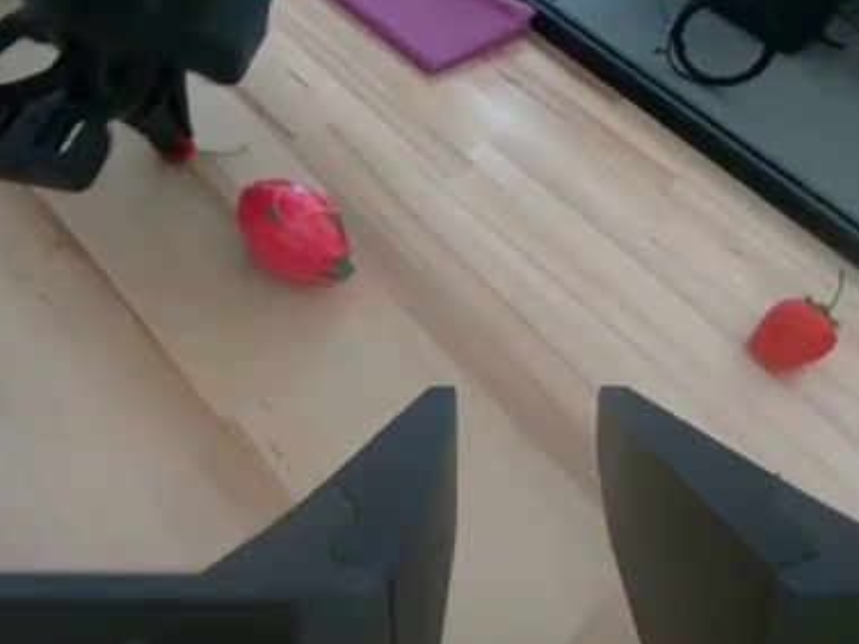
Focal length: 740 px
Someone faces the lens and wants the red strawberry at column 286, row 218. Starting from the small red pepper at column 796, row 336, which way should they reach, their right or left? Right
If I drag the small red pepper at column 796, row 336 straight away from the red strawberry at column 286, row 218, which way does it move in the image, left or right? Right
